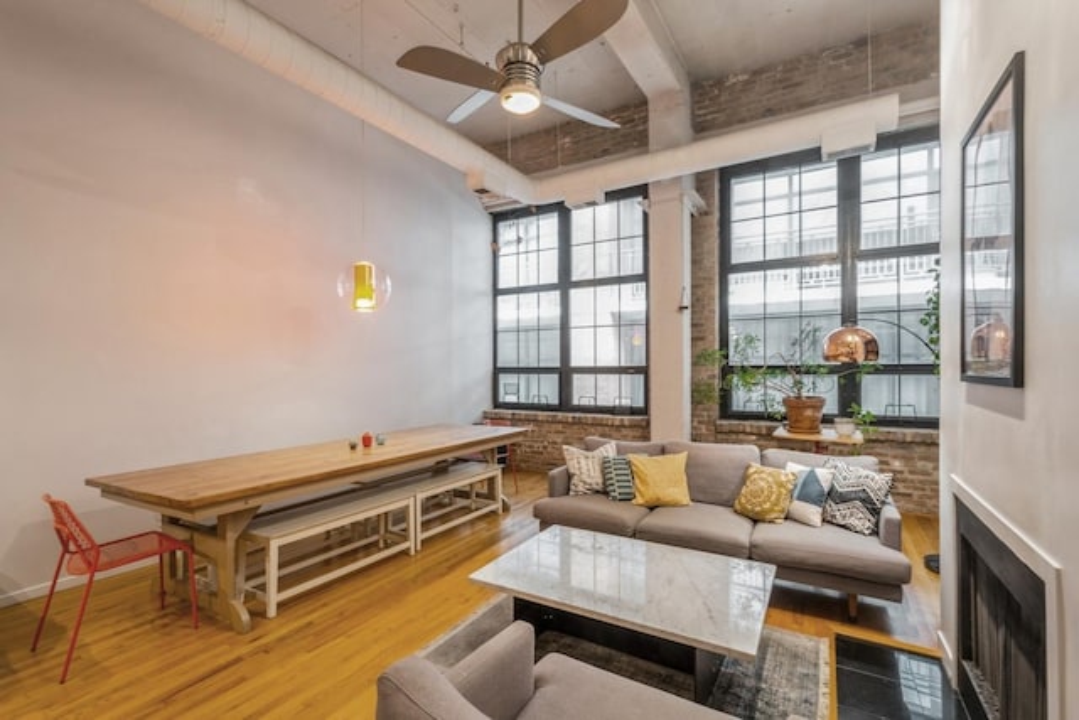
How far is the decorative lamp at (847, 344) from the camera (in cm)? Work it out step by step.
Opposite edges: (823, 344), (878, 344)
True span ≈ 38.6 cm
Span in pixels = 878 - 823 = 55 px
Focal length ≈ 500 px
Distance = focal length · true span / span in pixels = 500 · 38.6 / 55 = 350.9 cm
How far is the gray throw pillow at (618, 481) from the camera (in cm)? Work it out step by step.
Opposite edges: (616, 455), (621, 501)
True span ≈ 34.7 cm
Span in pixels = √((621 - 616)² + (501 - 455)²) = 46 px
Distance = focal length · true span / span in pixels = 500 · 34.7 / 46 = 377.2 cm
